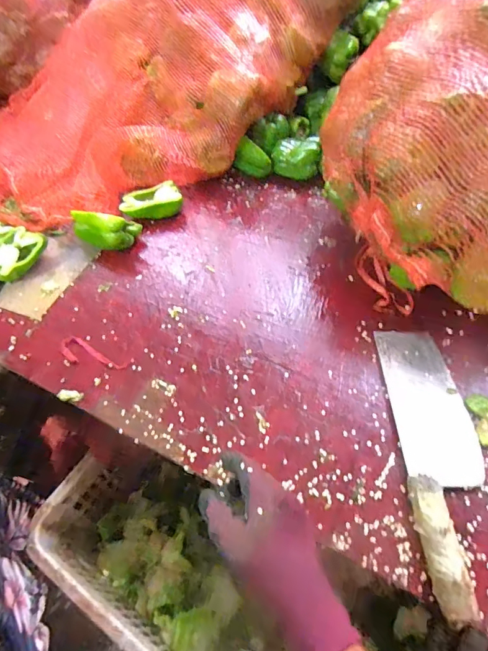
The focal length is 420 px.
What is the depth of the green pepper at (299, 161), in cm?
80.1
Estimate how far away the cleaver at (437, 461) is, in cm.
48.1
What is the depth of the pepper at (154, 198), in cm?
75.7
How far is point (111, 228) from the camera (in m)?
0.679
